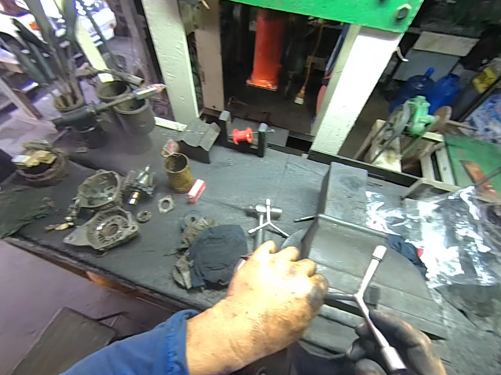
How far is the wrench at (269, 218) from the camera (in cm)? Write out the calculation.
Edge pixels: (248, 233), (287, 233)
Physical size across the line of sight ≈ 11.3 cm
Size in pixels = 287 - 248 = 39 px
Focal length ≈ 210 px
Distance = focal length * physical size / size in pixels = 210 * 11.3 / 39 = 60.8 cm
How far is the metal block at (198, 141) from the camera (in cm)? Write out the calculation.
Edge pixels: (203, 121), (191, 158)
Physical size across the line of sight ≈ 14.3 cm
Size in pixels = sqrt((203 - 191)^2 + (158 - 121)^2) = 39 px
Distance = focal length * physical size / size in pixels = 210 * 14.3 / 39 = 77.0 cm
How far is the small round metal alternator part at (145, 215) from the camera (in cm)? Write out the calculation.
Edge pixels: (136, 216), (151, 216)
Physical size across the line of sight ≈ 4.7 cm
Size in pixels = 151 - 136 = 15 px
Distance = focal length * physical size / size in pixels = 210 * 4.7 / 15 = 65.8 cm
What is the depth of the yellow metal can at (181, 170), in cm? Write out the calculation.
Edge pixels: (173, 153), (185, 193)
Physical size across the line of sight ≈ 13.2 cm
Size in pixels = sqrt((185 - 173)^2 + (193 - 153)^2) = 42 px
Distance = focal length * physical size / size in pixels = 210 * 13.2 / 42 = 66.0 cm
